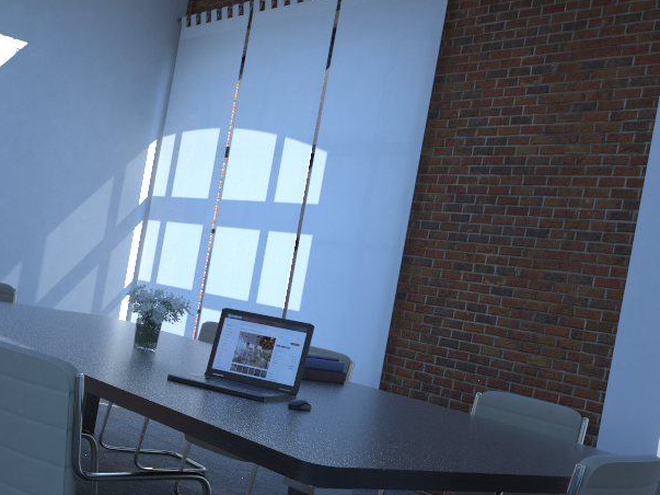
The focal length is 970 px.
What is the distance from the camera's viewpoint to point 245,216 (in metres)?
8.56

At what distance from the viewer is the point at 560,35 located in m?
6.35

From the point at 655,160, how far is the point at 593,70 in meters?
0.82

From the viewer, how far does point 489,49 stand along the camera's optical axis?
6799mm

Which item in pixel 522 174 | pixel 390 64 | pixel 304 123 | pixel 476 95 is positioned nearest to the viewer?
pixel 522 174

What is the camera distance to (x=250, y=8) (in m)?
9.08

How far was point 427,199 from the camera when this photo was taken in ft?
23.0

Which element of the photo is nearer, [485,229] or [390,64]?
[485,229]

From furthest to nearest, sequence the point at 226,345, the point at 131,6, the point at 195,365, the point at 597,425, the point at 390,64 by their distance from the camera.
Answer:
the point at 131,6 → the point at 390,64 → the point at 597,425 → the point at 195,365 → the point at 226,345

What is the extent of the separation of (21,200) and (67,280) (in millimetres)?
911

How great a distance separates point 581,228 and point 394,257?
151 centimetres

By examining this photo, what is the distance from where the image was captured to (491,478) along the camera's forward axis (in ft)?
8.39

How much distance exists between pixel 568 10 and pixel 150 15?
4906 mm

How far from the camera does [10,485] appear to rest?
2.49m

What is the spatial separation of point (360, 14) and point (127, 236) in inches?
139

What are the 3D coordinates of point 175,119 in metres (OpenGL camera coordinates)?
(-1.55, 1.28, -9.77)

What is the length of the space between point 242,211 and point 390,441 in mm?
5925

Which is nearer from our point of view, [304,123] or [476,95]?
[476,95]

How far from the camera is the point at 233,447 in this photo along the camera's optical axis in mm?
2416

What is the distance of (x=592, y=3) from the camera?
6.21 meters

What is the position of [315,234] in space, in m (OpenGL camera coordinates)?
(-0.12, 0.10, -7.76)

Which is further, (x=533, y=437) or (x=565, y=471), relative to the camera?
(x=533, y=437)

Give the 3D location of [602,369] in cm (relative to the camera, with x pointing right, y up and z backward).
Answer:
(157, -71, -568)
